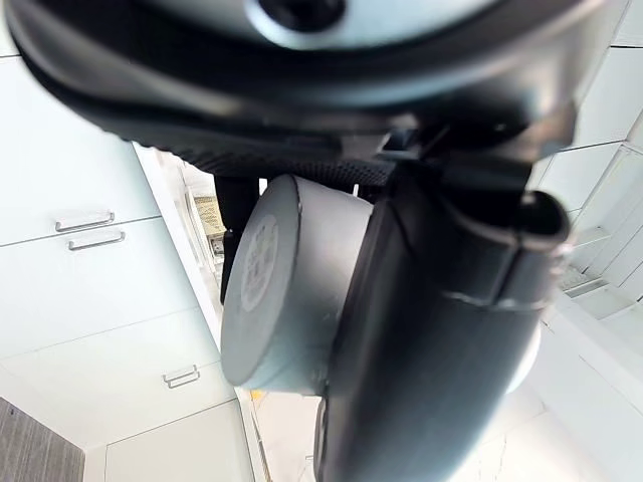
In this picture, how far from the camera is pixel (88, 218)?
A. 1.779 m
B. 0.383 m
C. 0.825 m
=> C.
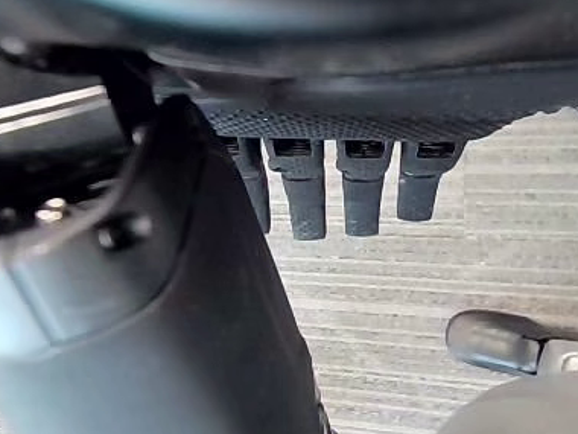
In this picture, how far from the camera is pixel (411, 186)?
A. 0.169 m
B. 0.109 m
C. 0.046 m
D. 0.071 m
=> A.
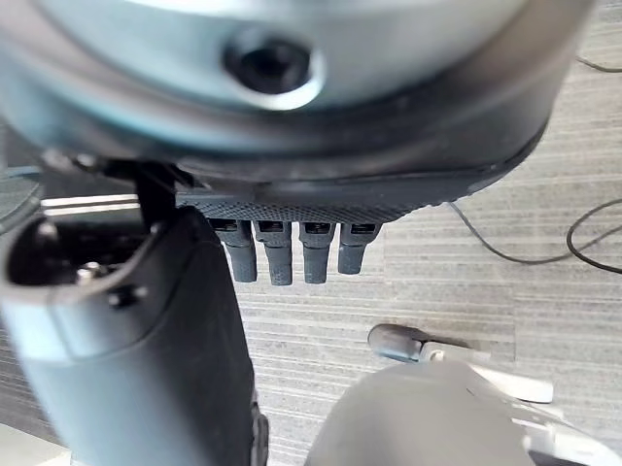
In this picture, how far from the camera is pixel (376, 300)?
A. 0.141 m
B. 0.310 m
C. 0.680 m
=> C.
